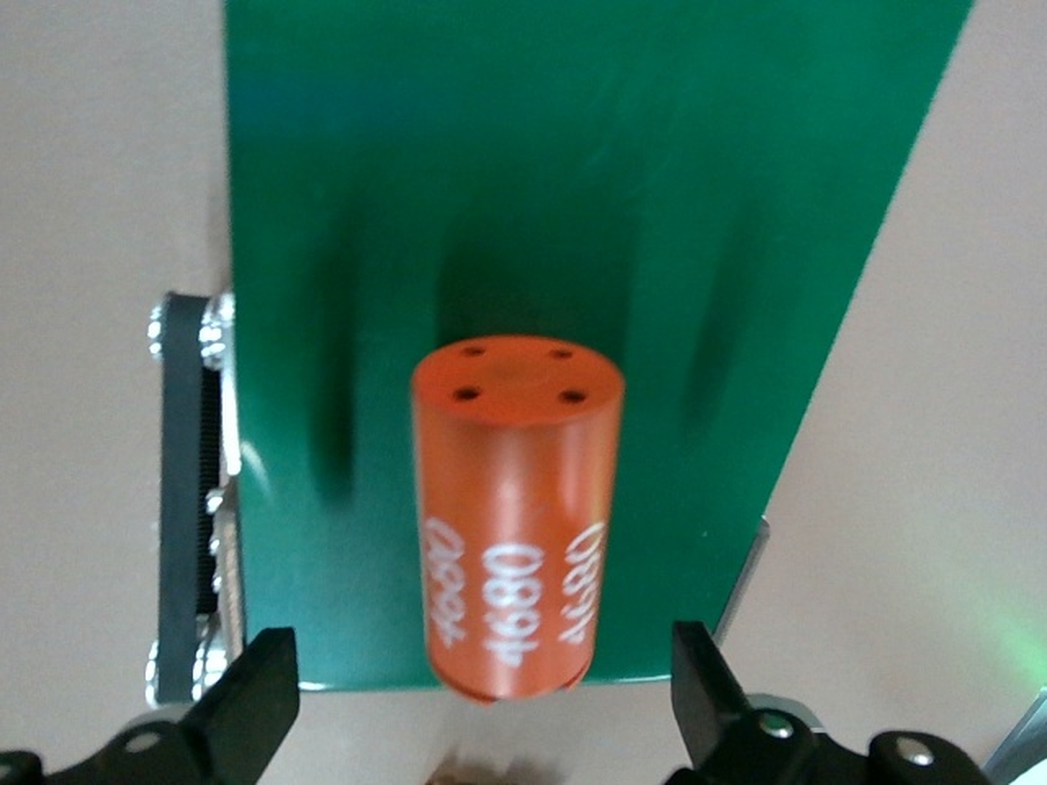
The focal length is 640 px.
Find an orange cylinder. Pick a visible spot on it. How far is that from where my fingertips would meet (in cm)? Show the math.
Where the fingertips would meet: at (488, 639), depth ≈ 16.4 cm
Orange cylinder: at (517, 412), depth ≈ 11.7 cm
Ahead = object depth − fingertip depth = 11.7 − 16.4 = -4.7 cm
Right of the fingertips ≈ 0.8 cm
Down from the fingertips ≈ -6.0 cm
Distance = √(ahead² + right² + down²) = √((-4.7)² + 0.8² + (-6.0)²) = 7.7 cm
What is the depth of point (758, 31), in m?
0.13
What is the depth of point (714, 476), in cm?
18.1
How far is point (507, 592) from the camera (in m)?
0.13
